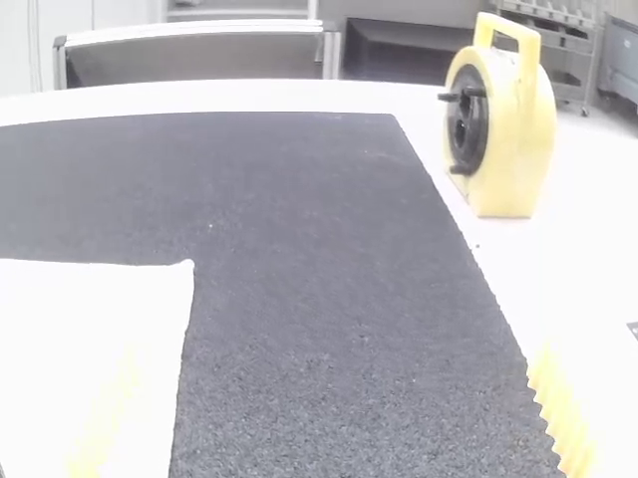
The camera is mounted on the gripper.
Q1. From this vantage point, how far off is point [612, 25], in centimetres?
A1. 345.9 cm

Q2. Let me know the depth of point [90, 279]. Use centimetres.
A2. 44.1 cm

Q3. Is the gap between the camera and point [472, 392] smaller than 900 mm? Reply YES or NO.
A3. YES

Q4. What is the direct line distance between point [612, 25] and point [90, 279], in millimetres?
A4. 4317 mm

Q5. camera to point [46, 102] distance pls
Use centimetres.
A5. 92.1 cm

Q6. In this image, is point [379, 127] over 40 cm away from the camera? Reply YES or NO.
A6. YES

